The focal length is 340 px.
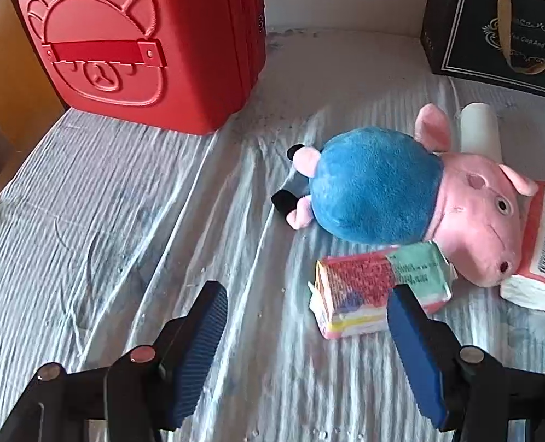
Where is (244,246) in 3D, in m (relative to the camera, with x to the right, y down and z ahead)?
(-0.025, 0.023, 0.299)

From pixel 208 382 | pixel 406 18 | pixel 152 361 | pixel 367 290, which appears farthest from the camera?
pixel 406 18

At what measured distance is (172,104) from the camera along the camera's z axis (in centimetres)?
31.9

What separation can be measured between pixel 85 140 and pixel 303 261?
13.41 inches

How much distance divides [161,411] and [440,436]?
0.23 m

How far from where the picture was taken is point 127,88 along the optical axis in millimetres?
320

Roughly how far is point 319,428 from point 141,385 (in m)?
0.20

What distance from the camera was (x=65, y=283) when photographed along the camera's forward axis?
0.29 metres

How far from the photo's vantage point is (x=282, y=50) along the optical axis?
1.517ft

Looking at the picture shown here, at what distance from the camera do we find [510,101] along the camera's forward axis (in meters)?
0.37

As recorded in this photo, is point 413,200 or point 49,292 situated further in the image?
point 49,292

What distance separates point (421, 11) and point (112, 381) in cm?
59.0

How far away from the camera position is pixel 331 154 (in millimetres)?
244

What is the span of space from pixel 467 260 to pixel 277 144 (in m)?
0.23

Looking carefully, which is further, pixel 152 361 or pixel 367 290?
pixel 367 290

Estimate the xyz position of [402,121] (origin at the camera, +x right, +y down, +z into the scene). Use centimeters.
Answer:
(15.2, -11.7, 36.0)

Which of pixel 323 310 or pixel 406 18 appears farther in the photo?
pixel 406 18

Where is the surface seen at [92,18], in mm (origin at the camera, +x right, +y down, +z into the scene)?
(-180, -191, 246)

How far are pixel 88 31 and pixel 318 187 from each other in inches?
11.05

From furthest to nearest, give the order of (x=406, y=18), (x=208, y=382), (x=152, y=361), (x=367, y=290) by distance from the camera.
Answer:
(x=406, y=18)
(x=208, y=382)
(x=367, y=290)
(x=152, y=361)

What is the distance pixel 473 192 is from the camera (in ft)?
0.71

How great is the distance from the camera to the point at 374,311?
7.56 inches

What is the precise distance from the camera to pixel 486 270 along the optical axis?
0.20 meters
